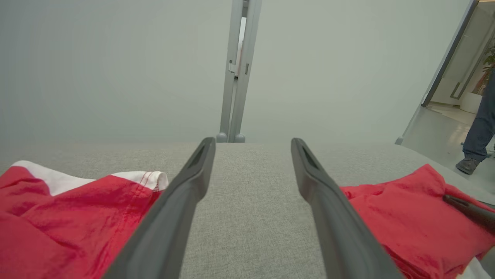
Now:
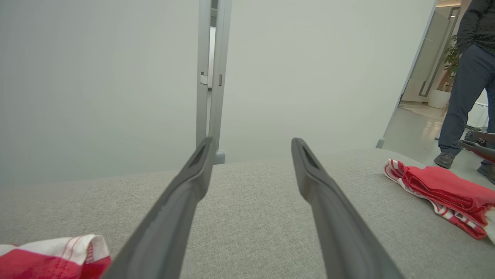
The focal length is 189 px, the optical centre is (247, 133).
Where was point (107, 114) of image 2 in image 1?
[147, 94]
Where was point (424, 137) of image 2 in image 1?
[452, 141]
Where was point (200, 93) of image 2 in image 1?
[227, 80]
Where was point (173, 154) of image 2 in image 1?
[199, 133]
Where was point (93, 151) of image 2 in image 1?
[133, 124]
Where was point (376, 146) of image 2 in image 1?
[395, 143]
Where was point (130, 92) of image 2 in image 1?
[167, 76]
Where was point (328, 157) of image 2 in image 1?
[340, 146]
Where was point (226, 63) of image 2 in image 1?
[252, 53]
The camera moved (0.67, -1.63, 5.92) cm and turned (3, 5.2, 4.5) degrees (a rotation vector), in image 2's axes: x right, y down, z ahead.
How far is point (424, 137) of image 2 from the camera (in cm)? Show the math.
In image 1: (452, 141)
Lens distortion: too large to triangulate
Depth by eye ≈ 211.0 cm
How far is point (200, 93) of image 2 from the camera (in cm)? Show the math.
In image 1: (227, 80)
Lens distortion: small
With the camera's turn undone = (227, 80) rotated by (-3, -5.2, -4.5) degrees = (206, 92)
Parallax in x = 206 - 200 = 6 px, too small to triangulate
Depth by eye ≈ 58.6 cm
